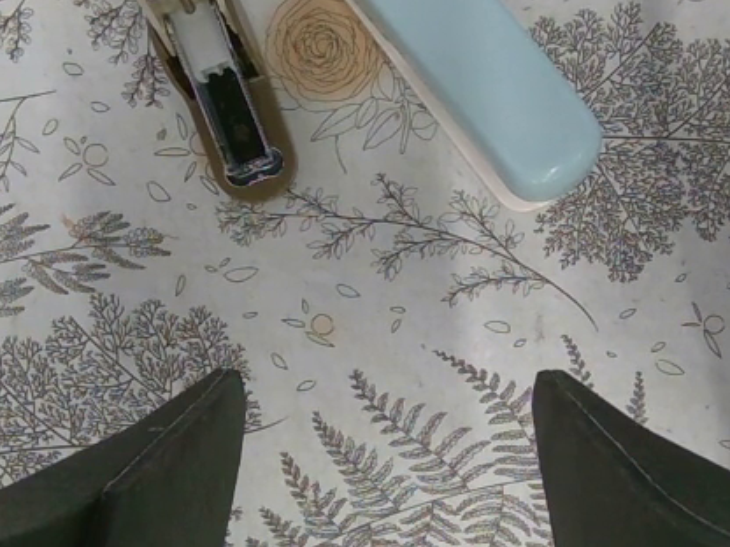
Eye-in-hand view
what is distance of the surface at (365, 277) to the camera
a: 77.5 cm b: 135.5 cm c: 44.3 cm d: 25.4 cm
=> d
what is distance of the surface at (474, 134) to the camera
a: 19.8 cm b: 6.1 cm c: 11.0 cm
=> a
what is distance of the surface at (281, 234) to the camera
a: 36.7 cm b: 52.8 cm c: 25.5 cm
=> c
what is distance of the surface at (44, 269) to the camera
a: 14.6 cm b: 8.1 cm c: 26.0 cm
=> c
